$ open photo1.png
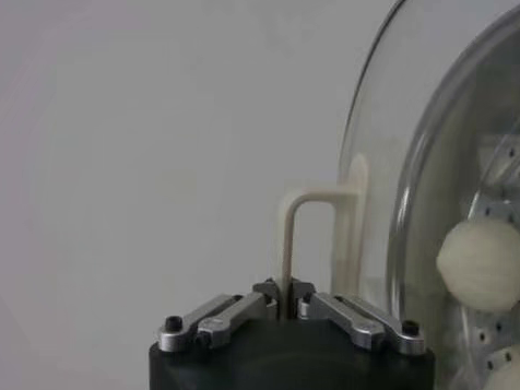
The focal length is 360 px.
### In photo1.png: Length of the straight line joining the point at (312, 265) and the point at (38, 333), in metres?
roughly 0.403 m

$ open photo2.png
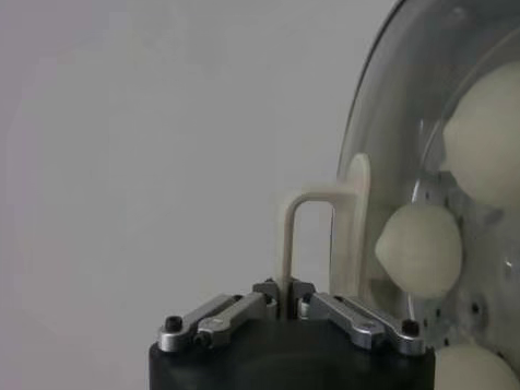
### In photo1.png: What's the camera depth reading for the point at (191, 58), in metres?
roughly 0.478 m

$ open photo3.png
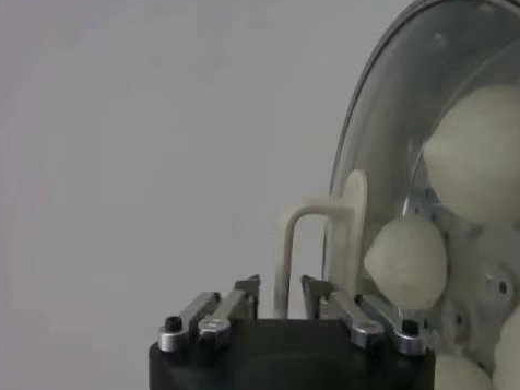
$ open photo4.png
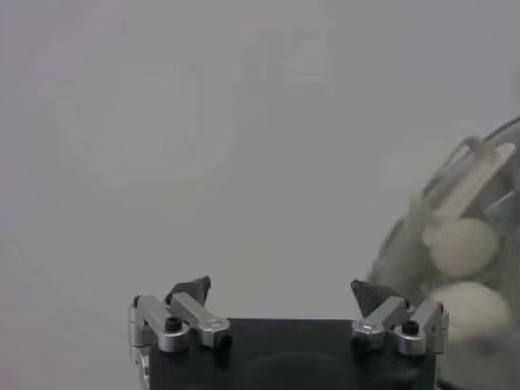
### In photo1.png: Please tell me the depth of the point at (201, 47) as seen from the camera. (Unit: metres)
roughly 0.476 m

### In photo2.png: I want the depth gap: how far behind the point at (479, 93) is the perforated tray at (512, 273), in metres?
roughly 0.030 m

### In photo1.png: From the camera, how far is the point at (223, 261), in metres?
roughly 0.503 m

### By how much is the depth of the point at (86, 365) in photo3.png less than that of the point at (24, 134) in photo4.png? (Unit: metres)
0.086 m

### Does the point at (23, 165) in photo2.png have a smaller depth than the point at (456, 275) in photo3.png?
no

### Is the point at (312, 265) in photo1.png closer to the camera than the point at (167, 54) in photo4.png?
yes

